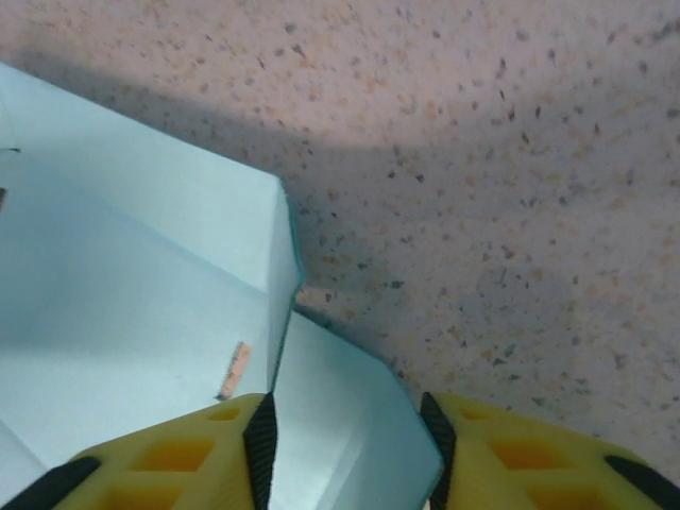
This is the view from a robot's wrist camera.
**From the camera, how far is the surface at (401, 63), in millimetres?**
126

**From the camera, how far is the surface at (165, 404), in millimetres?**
141

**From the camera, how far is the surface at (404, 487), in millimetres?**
83

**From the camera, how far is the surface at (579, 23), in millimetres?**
109

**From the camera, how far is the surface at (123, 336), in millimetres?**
152

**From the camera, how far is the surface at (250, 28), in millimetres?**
149

